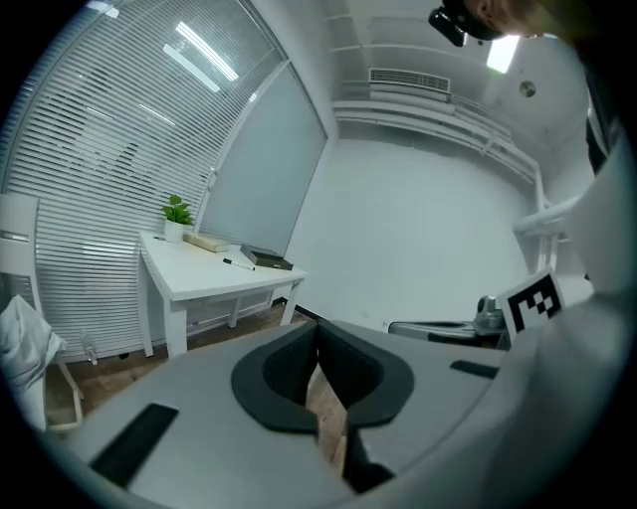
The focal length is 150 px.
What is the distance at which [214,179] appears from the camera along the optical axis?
740 millimetres

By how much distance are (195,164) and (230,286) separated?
738 millimetres

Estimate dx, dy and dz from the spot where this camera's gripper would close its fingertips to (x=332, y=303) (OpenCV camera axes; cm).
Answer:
(16.7, 53.4, 154.4)

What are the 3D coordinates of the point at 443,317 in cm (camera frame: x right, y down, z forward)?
(138.1, 72.0, 128.7)

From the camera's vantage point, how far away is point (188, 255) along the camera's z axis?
490 millimetres

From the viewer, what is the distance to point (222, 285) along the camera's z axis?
38.6 centimetres

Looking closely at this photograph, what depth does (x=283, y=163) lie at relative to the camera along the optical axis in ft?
4.027

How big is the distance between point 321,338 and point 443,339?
4.87 inches

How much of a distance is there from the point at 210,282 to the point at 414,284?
1729 mm

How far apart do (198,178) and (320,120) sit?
152.4 cm

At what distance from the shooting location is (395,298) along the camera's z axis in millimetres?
1474

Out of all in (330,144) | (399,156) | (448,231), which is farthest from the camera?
(330,144)

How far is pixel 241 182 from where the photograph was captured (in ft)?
3.079

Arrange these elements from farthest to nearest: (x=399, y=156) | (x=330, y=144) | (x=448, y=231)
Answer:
(x=330, y=144), (x=399, y=156), (x=448, y=231)

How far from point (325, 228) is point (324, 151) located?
1.022m

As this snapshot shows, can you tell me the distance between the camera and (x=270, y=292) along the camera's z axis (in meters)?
1.699

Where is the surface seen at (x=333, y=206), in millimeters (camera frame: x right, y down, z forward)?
(196, -556, 1753)

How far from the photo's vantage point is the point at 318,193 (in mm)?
1825

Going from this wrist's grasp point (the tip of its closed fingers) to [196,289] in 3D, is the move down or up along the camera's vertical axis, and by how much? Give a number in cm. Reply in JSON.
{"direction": "down", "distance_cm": 3.9}

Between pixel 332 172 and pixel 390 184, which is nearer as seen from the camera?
pixel 390 184

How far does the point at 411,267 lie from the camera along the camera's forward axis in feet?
4.769

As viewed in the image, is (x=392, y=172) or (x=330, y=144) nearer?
(x=392, y=172)

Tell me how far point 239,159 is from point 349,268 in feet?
4.708

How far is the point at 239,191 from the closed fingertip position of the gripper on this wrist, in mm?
1124

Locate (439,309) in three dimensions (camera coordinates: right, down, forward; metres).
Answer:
(1.325, 0.626, 1.313)

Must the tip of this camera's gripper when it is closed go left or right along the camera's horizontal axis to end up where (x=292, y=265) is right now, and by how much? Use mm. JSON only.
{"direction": "left", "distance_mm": 159}

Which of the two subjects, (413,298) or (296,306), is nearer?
(413,298)
